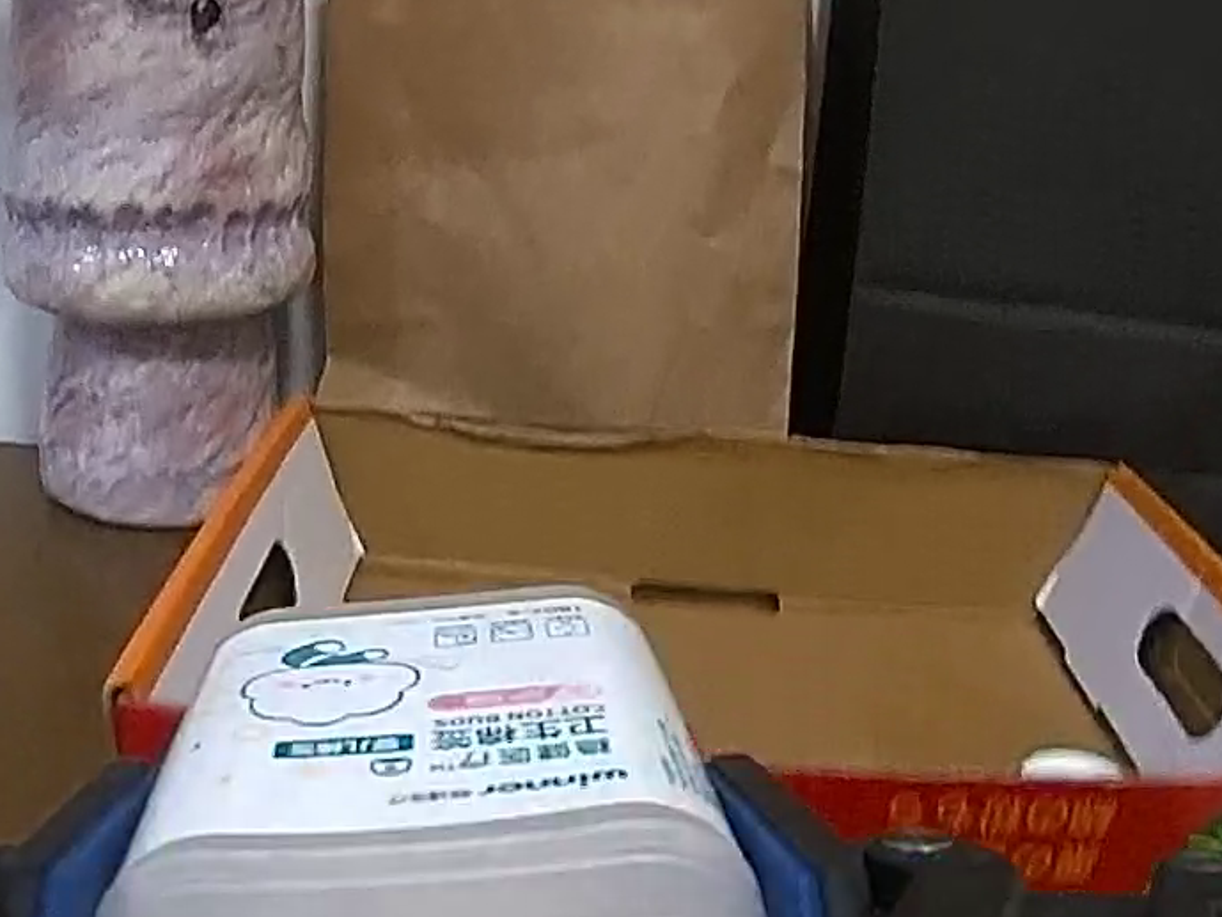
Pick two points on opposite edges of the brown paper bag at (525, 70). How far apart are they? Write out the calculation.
Physical size ≈ 20.4 cm
Edge pixels: (324, 60), (804, 86)
Apparent size = √((804 - 324)² + (86 - 60)²) = 481 px
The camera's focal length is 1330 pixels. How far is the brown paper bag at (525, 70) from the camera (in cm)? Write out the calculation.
Depth = focal length · physical size / apparent size = 1330 · 20.4 / 481 = 56.4 cm
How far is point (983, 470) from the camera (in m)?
0.482
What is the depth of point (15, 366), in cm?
66.0
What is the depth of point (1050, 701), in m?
0.443
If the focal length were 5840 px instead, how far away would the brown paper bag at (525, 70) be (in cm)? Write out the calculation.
Depth = focal length · physical size / apparent size = 5840 · 20.4 / 481 = 247.7 cm
